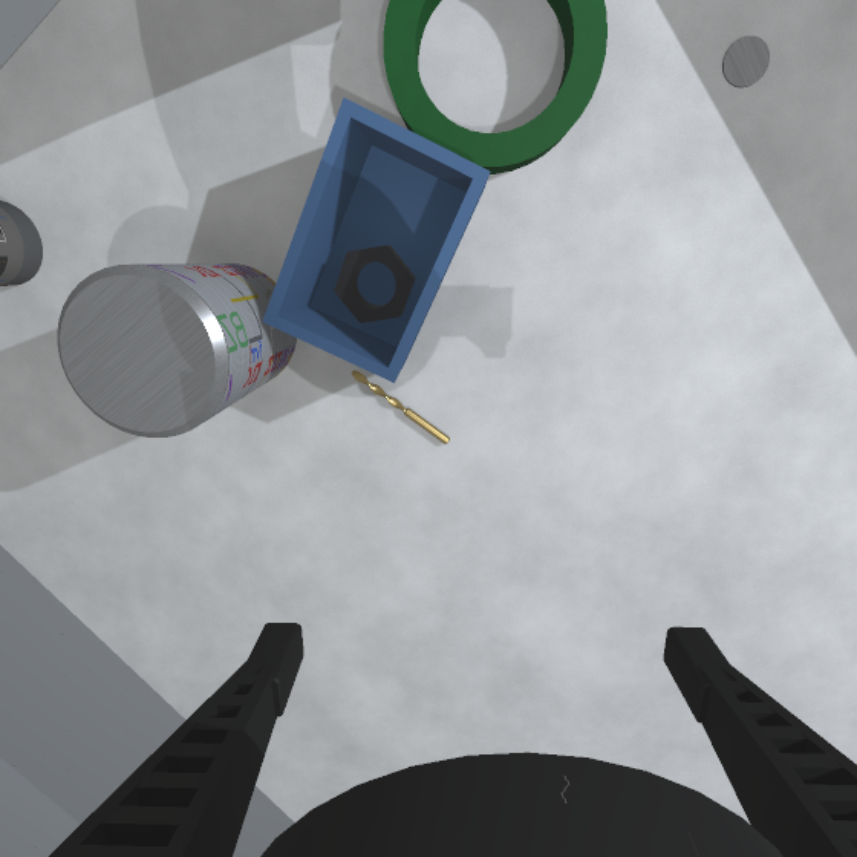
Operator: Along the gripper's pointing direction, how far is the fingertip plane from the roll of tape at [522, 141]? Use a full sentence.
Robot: Moving straight along its axis, the tool tip reaches the level of the roll of tape at [522, 141] after 18.1cm.
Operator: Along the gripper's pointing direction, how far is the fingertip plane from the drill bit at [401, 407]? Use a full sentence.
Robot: Moving straight along its axis, the tool tip reaches the level of the drill bit at [401, 407] after 20.2cm.
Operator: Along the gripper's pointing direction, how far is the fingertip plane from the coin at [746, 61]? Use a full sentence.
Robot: Moving straight along its axis, the tool tip reaches the level of the coin at [746, 61] after 20.0cm.
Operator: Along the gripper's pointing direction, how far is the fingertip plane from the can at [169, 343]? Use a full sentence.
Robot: Moving straight along its axis, the tool tip reaches the level of the can at [169, 343] after 9.9cm.
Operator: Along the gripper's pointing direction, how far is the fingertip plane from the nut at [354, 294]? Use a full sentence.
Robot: Moving straight along its axis, the tool tip reaches the level of the nut at [354, 294] after 18.7cm.
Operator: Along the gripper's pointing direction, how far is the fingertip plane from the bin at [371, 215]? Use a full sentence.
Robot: Moving straight along its axis, the tool tip reaches the level of the bin at [371, 215] after 20.4cm.
